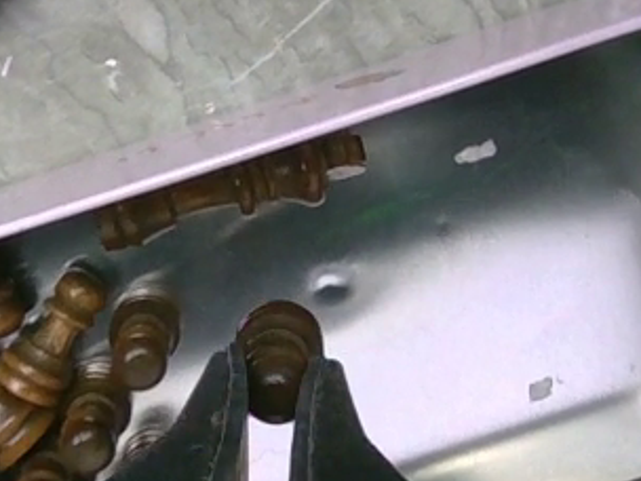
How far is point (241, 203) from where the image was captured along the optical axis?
18.2 centimetres

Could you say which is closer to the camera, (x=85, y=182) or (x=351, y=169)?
(x=85, y=182)

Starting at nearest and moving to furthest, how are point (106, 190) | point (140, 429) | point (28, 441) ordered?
point (106, 190)
point (28, 441)
point (140, 429)

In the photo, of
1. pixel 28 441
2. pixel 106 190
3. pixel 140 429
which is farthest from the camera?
pixel 140 429

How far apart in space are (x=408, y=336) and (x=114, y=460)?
0.232 feet

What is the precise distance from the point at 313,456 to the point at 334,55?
0.113 metres

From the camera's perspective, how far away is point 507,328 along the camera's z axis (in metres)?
0.210

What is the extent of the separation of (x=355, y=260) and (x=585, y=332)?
57mm

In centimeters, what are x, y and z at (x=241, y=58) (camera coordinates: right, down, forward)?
(-1.6, -3.8, 19.0)

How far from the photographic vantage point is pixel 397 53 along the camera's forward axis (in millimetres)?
194

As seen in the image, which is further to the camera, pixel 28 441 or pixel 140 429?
pixel 140 429

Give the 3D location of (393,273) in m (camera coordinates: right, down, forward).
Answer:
(0.016, 0.007, 0.204)

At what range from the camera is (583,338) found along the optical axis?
0.699ft

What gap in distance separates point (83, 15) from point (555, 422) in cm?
14.0

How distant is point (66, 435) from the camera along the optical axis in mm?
183

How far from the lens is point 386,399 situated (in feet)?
0.694

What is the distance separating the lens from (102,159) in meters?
0.183

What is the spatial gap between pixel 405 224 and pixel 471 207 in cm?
1.5

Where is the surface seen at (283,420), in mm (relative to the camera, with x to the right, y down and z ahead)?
(-4, 22, 110)

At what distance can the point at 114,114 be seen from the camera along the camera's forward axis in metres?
0.190

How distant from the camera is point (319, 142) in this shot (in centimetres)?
18.3

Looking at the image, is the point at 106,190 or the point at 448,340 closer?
the point at 106,190

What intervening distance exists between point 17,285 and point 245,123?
0.201 feet
